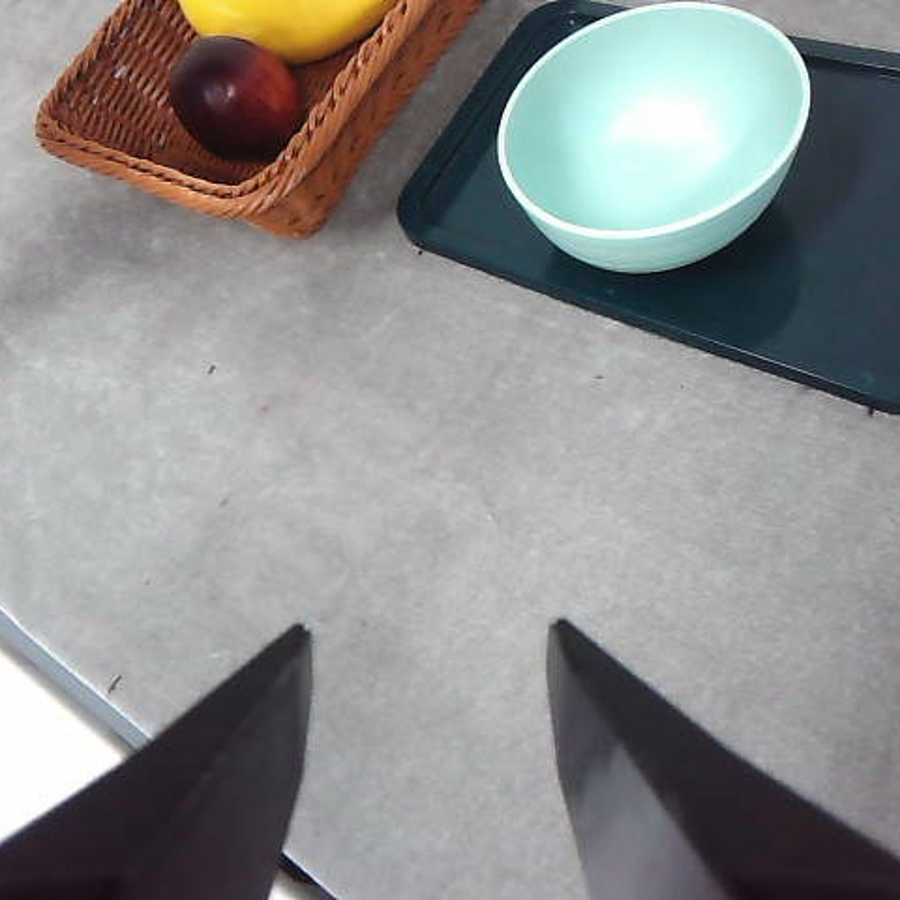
**Does the direction the gripper faces take it within 5 centimetres of the bowl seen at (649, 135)?
Options: No | Yes**
No

**Estimate the sideways and vertical offset of the banana from the gripper's line of sight.
Options: left by 6.8 centimetres and down by 11.7 centimetres | right by 6.8 centimetres and up by 11.7 centimetres | right by 6.8 centimetres and down by 11.7 centimetres | left by 6.8 centimetres and up by 11.7 centimetres**
left by 6.8 centimetres and up by 11.7 centimetres

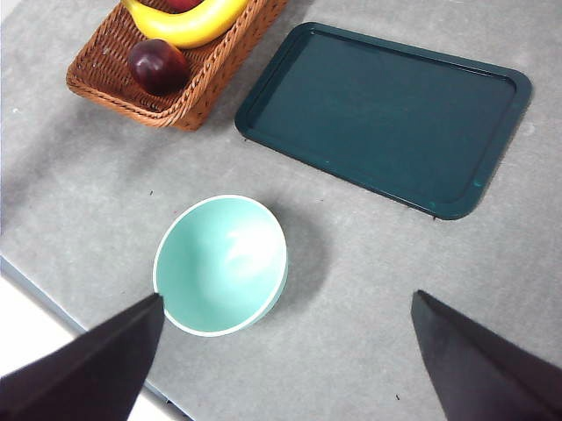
**Estimate the sideways and vertical offset of the dark teal tray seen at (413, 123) from the gripper's line of sight.
Options: right by 12.1 centimetres and up by 1.1 centimetres | left by 12.1 centimetres and up by 1.1 centimetres**
right by 12.1 centimetres and up by 1.1 centimetres

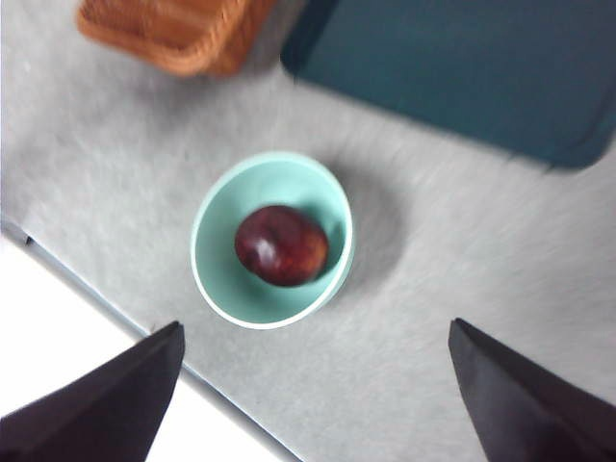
**Estimate the sideways and vertical offset of the basket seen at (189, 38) from the gripper's line of sight.
Options: right by 12.5 centimetres and down by 9.3 centimetres | left by 12.5 centimetres and up by 9.3 centimetres | left by 12.5 centimetres and down by 9.3 centimetres | right by 12.5 centimetres and up by 9.3 centimetres**
left by 12.5 centimetres and up by 9.3 centimetres

